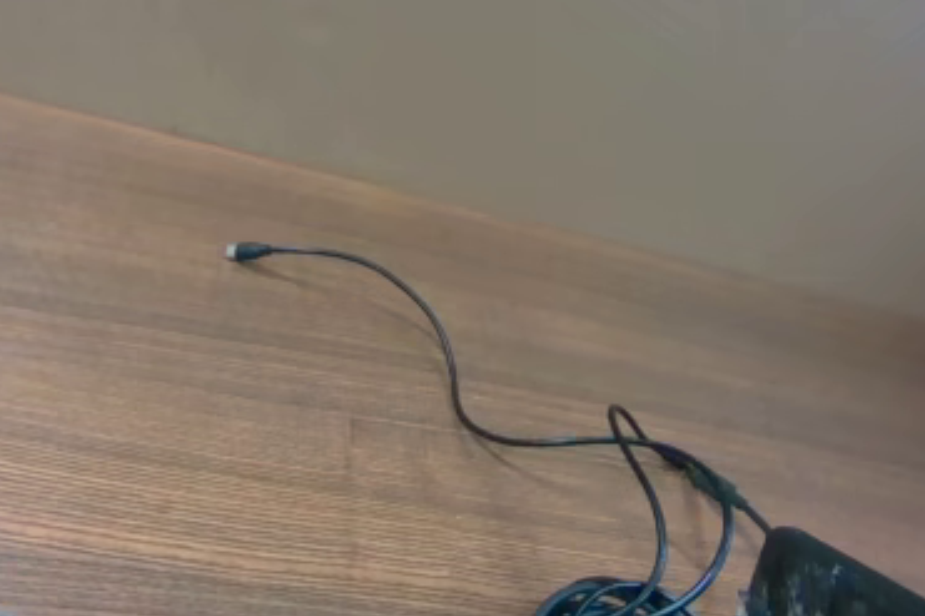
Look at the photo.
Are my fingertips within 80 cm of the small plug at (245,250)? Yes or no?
yes
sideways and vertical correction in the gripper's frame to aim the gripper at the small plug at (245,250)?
left 7.9 cm and down 12.7 cm
